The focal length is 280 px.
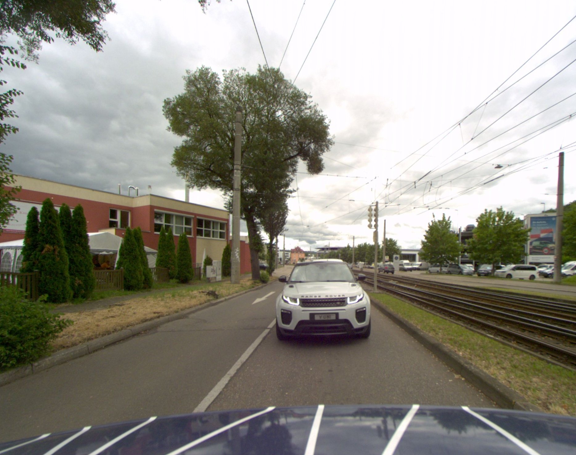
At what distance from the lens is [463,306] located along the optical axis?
31.8ft

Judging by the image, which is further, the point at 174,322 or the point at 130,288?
the point at 130,288

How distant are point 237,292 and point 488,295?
13.1 m

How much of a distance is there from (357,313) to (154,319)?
596cm

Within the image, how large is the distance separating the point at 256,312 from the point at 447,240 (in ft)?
134

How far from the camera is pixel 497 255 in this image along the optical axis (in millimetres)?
28130

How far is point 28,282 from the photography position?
984cm

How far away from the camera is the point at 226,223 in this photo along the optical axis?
3160cm

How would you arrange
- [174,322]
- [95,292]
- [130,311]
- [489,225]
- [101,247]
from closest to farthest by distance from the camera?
1. [174,322]
2. [130,311]
3. [95,292]
4. [101,247]
5. [489,225]

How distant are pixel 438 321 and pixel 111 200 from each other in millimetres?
26237

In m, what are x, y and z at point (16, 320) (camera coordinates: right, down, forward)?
(-3.93, 1.40, 4.49)

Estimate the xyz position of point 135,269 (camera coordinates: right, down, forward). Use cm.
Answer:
(-707, 206, 1409)

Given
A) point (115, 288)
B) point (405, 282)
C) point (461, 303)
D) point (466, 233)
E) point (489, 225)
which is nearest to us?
point (461, 303)

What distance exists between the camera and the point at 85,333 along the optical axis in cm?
634

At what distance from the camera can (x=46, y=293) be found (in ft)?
32.5

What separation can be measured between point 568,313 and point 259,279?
56.7ft

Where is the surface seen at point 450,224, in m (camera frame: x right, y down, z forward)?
(25.95, -0.53, 42.15)

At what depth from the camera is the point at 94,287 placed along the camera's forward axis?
11700mm

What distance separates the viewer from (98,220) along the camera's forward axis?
24264 mm

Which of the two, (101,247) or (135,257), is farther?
(101,247)

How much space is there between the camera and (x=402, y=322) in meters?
6.55

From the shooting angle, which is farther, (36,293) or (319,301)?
(36,293)

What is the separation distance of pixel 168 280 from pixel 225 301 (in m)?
6.68
